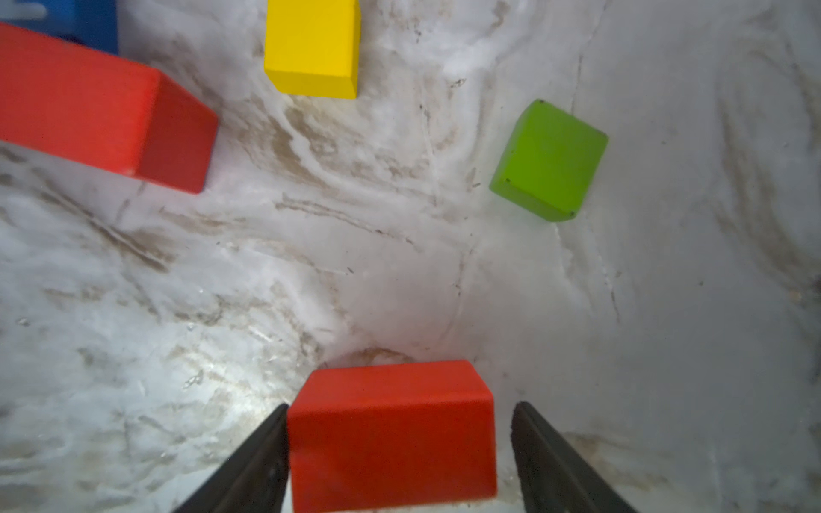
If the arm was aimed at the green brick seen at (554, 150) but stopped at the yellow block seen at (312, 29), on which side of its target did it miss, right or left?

left

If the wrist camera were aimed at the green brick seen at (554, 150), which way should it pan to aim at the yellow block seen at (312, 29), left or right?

left

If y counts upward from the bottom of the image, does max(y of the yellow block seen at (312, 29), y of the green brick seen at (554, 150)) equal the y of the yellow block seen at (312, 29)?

yes

